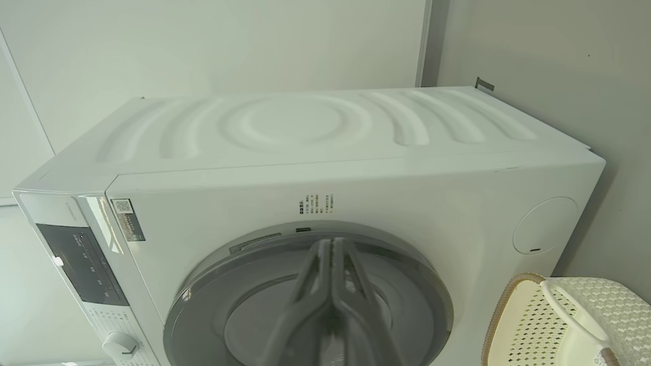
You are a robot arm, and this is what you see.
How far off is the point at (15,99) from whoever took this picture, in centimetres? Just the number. 88.6
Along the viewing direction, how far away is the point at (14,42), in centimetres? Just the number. 85.5
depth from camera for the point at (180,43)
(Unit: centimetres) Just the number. 91.8
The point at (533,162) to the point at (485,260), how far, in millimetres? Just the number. 173
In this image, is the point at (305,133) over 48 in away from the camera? nope
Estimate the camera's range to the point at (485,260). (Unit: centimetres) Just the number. 53.1
